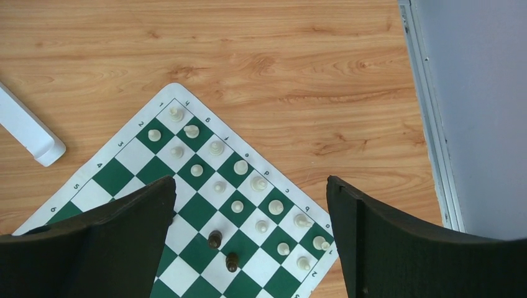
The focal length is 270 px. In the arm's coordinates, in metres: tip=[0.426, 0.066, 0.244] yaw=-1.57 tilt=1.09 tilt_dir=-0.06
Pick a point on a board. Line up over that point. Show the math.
Board: at (132, 161)
Where the gripper would land: (237, 196)
Offset right in the image: about -0.140 m
Offset up in the image: about 0.044 m
Image right, in the arm's axes = (cos(yaw), sin(yaw)) = (cos(-1.57), sin(-1.57)) = (0.001, -1.000)
Image up, in the arm's axes = (-sin(yaw), cos(yaw)) = (1.000, 0.001)
Move = offset right * image right + offset up * image up = -0.140 * (0.001, -1.000) + 0.044 * (1.000, 0.001) = (0.044, 0.140) m
Target = tip + move = (0.426, 0.066) + (0.044, 0.140) = (0.470, 0.206) m
Distance to move = sqrt(0.044^2 + 0.140^2) = 0.147 m
Lined up to begin with (within 0.02 m)? 0.147 >= 0.02, so no
